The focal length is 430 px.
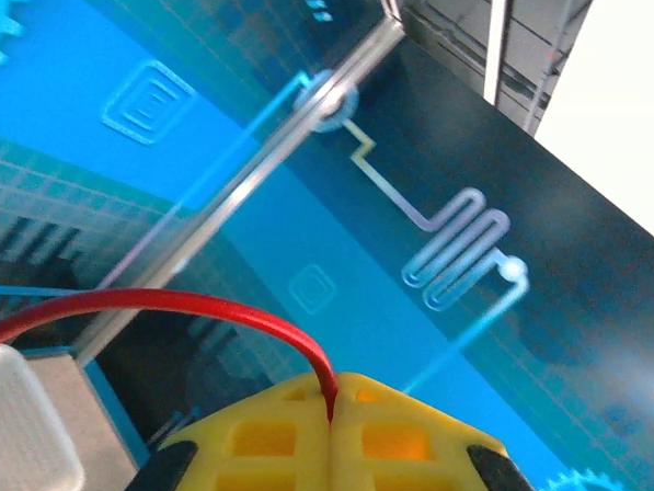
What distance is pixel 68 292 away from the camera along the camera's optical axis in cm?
78.3

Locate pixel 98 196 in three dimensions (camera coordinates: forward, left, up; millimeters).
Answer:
(662, 360, 76)

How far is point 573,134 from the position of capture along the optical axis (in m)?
2.588

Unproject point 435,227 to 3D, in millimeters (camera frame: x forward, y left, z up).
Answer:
(743, -188, 31)

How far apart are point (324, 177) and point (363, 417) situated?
76.5cm

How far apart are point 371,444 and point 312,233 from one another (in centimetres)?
74.7

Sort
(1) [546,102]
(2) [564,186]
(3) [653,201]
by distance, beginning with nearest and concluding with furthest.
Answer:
(2) [564,186]
(3) [653,201]
(1) [546,102]

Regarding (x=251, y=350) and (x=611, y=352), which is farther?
(x=251, y=350)

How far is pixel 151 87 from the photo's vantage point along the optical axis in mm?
579

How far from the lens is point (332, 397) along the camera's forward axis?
0.078 metres

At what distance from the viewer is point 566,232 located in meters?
0.675

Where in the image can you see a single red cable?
[194, 298]

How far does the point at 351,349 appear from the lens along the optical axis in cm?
76.4

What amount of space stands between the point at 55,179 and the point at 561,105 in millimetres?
2691

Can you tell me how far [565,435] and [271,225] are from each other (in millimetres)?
608

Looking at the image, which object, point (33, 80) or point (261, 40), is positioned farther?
point (261, 40)

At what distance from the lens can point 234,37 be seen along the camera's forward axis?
610mm

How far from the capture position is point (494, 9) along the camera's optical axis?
2363 millimetres
